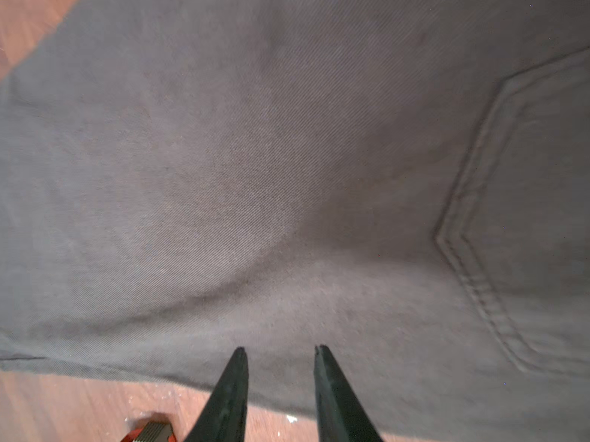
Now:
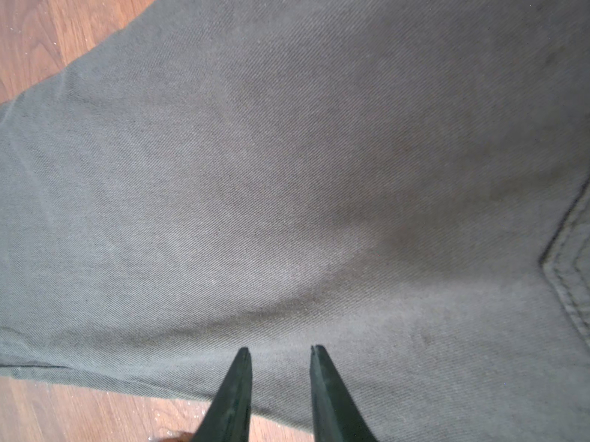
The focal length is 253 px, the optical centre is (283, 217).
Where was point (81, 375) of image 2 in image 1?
[59, 364]
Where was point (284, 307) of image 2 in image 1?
[222, 291]
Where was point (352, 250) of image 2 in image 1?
[277, 234]
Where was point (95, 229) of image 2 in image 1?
[53, 227]
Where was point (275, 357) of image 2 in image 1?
[222, 338]
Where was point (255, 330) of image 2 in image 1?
[198, 313]
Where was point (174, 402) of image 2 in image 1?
[143, 385]
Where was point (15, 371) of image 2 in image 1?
[2, 364]
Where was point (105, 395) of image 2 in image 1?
[83, 381]
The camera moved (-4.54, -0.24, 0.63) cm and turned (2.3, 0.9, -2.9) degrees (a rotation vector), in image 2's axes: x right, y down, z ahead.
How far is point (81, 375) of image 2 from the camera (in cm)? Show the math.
Match in image 1: (59, 364)
Lens distortion: small, but non-square pixels can throw off triangulation
Depth: about 23.7 cm
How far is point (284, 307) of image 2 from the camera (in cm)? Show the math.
Match in image 1: (222, 291)
Lens distortion: small, but non-square pixels can throw off triangulation
Depth: about 15.5 cm
